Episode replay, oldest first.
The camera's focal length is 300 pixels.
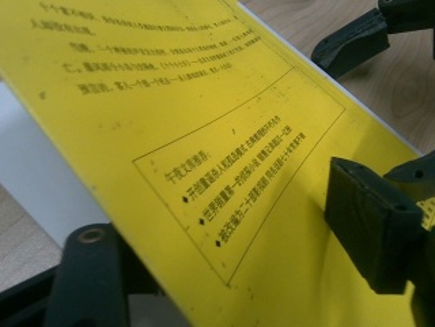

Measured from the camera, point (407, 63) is 21 centimeters away.
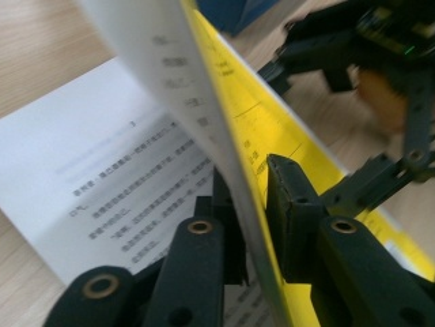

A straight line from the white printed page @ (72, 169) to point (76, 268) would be 5 centimeters long.
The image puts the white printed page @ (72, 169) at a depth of 16 centimeters.
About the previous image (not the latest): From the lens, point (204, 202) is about 8 centimeters away.
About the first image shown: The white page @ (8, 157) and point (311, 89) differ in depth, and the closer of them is the white page @ (8, 157).
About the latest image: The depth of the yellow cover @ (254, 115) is 17 centimeters.
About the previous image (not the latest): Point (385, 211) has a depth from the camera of 7 centimeters.
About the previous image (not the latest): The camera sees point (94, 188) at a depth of 7 centimeters.
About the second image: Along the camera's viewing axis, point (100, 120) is 18 centimeters out.
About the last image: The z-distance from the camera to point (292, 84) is 25 centimeters.
